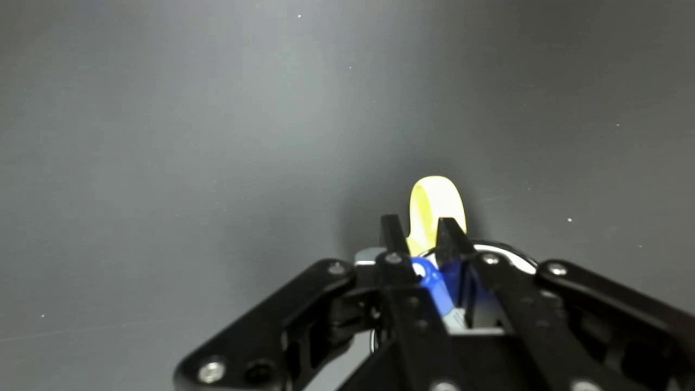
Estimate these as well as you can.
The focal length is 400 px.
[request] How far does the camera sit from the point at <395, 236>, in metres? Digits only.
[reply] 0.146
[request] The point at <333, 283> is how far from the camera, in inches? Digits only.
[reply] 4.4
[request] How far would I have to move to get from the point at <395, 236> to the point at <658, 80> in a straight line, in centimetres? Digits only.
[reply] 26.6
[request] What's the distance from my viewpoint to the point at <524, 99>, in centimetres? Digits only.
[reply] 28.0
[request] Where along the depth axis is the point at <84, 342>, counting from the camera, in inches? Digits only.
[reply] 10.4
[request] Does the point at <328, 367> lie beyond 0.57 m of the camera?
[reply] No.
